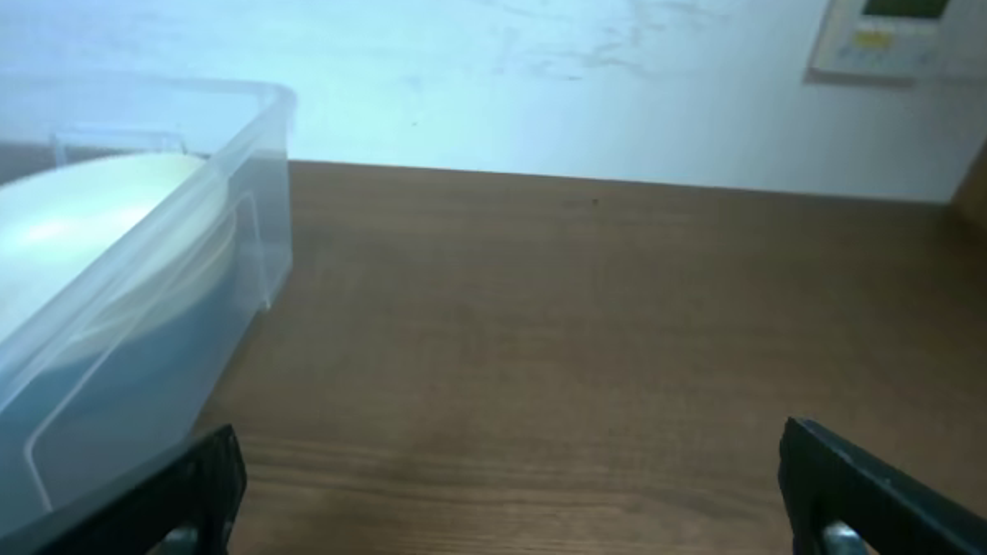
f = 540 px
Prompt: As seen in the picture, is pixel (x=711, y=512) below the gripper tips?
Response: Yes

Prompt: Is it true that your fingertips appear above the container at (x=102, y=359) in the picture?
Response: No

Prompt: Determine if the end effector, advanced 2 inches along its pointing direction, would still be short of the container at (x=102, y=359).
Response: Yes

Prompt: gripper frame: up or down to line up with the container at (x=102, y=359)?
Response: Down

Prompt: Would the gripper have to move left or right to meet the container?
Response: Left

